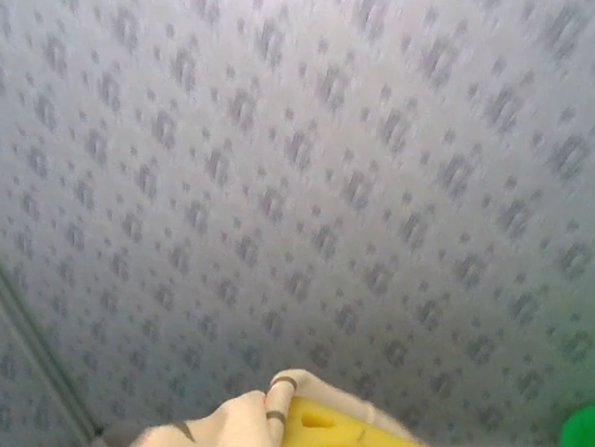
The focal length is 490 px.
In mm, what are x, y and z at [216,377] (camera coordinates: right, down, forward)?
(-140, 266, 838)

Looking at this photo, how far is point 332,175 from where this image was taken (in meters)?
0.616

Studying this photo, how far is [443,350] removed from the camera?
69.4 cm

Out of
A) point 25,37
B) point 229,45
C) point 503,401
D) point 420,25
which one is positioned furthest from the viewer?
point 503,401

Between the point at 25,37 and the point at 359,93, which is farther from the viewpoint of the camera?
the point at 25,37

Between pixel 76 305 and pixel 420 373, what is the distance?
23.33 inches

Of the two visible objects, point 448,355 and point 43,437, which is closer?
point 448,355

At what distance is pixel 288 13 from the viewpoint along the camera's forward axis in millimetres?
542

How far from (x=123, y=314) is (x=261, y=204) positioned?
351 mm

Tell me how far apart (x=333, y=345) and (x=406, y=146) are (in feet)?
1.070

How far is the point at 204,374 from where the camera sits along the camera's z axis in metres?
0.845

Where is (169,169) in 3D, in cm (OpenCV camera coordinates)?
(-17.7, -7.4, 67.2)

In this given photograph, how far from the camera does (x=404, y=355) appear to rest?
2.350 feet

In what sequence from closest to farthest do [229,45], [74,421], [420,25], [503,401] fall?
[420,25], [229,45], [503,401], [74,421]

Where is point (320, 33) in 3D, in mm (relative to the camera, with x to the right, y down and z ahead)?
(24, -208, 544)

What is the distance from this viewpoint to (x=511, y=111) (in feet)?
1.746

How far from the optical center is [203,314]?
780 millimetres

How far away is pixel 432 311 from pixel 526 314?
4.55 inches

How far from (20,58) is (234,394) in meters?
0.621

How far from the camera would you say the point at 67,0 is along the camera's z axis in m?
0.598

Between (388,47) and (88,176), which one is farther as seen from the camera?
(88,176)

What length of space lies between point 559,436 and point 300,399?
77.2cm

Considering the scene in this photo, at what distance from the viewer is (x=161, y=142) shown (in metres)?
0.656
